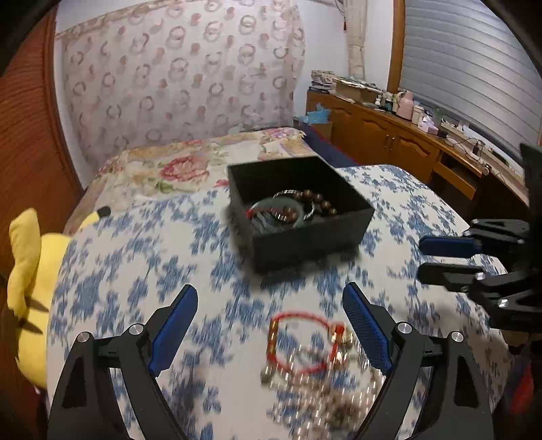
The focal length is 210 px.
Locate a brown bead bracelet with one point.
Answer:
(318, 200)

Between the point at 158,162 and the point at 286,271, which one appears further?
the point at 158,162

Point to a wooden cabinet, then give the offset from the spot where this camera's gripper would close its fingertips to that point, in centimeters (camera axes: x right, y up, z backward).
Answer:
(390, 135), offset (85.1, 70.9, -107.1)

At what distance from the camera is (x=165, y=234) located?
9.18 inches

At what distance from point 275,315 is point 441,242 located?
15.3 centimetres

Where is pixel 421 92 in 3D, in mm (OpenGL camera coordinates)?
(1280, 1171, -1114)

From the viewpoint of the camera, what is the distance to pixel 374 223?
0.26m

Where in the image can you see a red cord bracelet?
(298, 315)

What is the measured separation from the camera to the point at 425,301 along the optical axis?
172 millimetres

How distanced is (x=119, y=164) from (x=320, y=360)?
1.25 meters

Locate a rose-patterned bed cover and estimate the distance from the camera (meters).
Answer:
[183,166], 0.947 meters

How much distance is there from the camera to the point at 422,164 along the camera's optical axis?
1036mm

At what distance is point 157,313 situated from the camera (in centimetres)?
8.2

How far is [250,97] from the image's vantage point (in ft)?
5.56

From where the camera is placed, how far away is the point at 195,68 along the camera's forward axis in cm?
131.1

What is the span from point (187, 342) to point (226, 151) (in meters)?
1.07

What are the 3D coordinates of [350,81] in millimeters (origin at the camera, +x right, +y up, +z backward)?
(663, 1239, -1319)

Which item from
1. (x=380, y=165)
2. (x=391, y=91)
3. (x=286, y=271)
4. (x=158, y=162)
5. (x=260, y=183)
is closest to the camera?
(x=286, y=271)

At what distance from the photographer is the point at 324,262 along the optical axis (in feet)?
0.70

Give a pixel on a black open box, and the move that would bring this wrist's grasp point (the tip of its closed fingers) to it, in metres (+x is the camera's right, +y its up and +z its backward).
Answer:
[305, 239], offset (0.031, 0.027, -0.052)

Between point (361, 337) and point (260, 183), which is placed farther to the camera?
point (260, 183)

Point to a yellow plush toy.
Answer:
[30,288]

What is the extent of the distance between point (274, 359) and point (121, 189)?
3.153 feet
